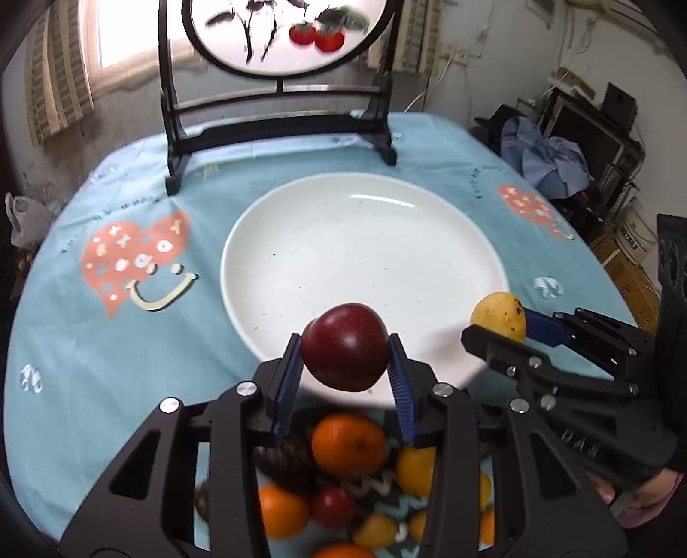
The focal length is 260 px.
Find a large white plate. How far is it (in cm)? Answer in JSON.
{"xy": [365, 241], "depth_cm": 26.9}
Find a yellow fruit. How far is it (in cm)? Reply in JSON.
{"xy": [499, 313], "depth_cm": 12.8}
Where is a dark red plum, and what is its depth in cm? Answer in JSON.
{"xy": [345, 347], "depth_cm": 9.7}
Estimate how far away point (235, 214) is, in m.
0.277
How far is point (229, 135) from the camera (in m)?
0.343
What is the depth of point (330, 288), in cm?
22.8
